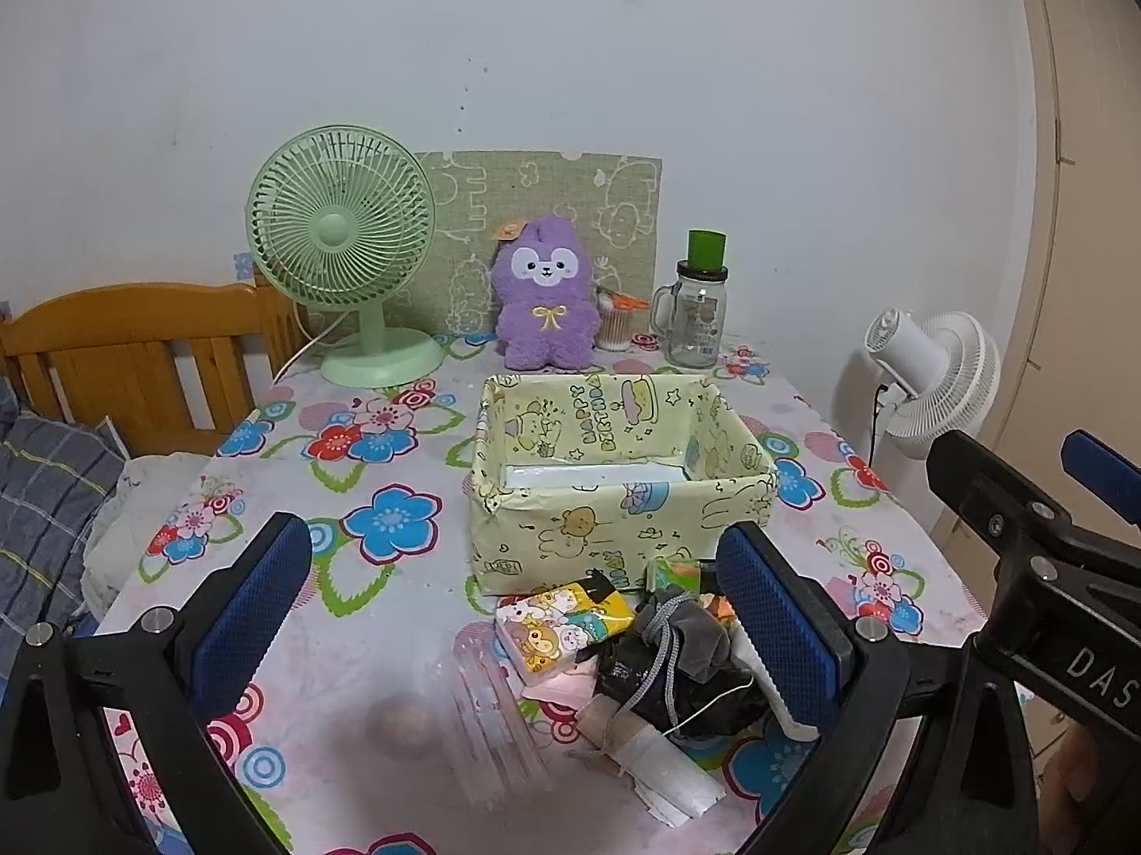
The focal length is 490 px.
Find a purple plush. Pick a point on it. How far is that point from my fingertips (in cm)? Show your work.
Where the fingertips would meet: pixel (509, 504), depth: about 13.1 cm
Purple plush: pixel (546, 292), depth: about 62.8 cm
Ahead = object depth - fingertip depth = 62.8 - 13.1 = 49.7 cm
Right of the fingertips: about 4.7 cm
Down from the fingertips: about -14.5 cm
Straight-line distance = sqrt(ahead^2 + right^2 + down^2) = sqrt(49.7^2 + 4.7^2 + (-14.5)^2) = 52.0 cm
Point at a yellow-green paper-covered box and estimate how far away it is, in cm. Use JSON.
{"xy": [622, 498], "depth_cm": 26.8}
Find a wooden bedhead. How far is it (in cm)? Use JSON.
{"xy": [133, 355], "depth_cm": 72.4}
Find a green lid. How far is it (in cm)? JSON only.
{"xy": [706, 250], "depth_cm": 59.0}
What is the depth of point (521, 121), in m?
0.634
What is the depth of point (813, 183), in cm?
66.5
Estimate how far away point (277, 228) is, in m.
0.475
